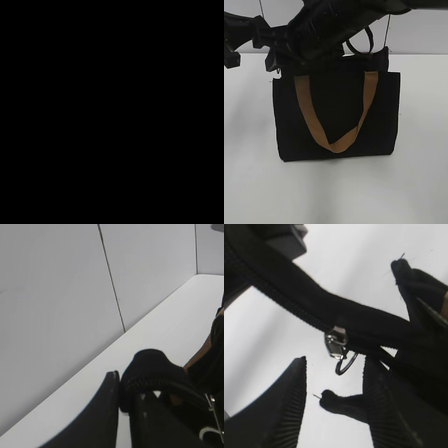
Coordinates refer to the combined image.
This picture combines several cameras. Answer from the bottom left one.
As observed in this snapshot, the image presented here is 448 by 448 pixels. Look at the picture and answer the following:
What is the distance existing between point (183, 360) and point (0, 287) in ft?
1.188

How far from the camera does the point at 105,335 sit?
0.585 m

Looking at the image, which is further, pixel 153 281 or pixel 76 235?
pixel 153 281

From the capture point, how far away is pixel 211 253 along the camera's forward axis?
733 millimetres

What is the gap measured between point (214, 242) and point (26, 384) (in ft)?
2.198

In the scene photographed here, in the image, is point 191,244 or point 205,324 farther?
point 191,244

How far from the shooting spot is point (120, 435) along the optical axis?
1.123 feet

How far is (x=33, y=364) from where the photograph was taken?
46.7 centimetres

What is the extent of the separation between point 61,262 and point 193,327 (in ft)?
1.097

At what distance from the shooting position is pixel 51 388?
0.505m

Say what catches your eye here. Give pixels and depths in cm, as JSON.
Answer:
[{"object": "pale panelled wall", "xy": [41, 294], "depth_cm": 44.4}]

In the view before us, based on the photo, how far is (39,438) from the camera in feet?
1.299

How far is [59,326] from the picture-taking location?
0.489 m

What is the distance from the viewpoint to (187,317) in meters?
0.591

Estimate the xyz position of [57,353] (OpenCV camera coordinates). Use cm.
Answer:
(-11.7, 3.7, 49.9)

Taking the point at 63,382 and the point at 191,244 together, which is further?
the point at 191,244

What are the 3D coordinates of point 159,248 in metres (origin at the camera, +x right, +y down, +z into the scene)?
(0.136, -0.250, 0.648)

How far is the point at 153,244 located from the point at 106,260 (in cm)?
17.6
